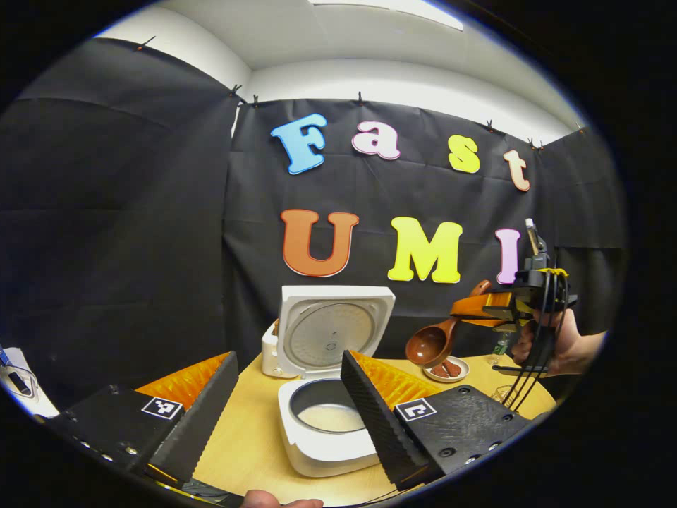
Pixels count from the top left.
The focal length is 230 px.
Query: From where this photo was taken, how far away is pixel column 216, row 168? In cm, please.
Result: Roughly 73.3 centimeters from the viewpoint.
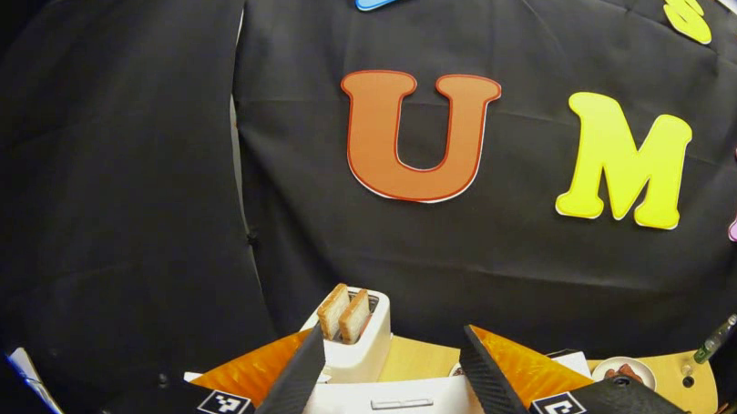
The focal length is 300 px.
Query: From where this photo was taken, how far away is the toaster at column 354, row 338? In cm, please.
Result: Roughly 40.2 centimeters from the viewpoint.
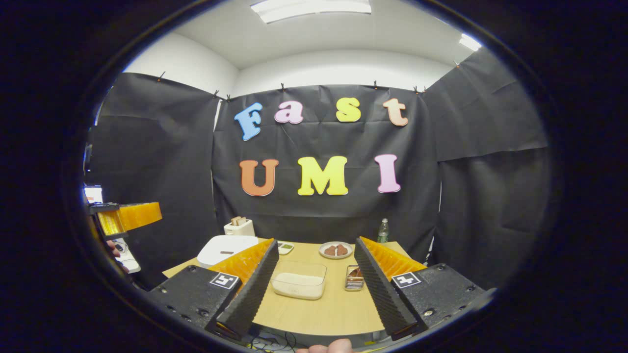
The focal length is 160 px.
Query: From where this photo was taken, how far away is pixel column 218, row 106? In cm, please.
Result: Roughly 105.0 centimeters from the viewpoint.
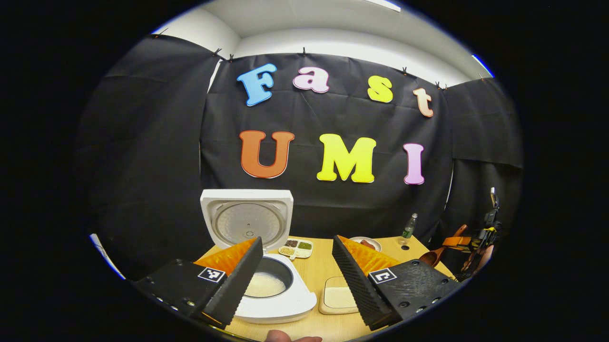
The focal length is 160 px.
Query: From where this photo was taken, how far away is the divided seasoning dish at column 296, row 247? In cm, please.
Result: Roughly 61.2 centimeters from the viewpoint.
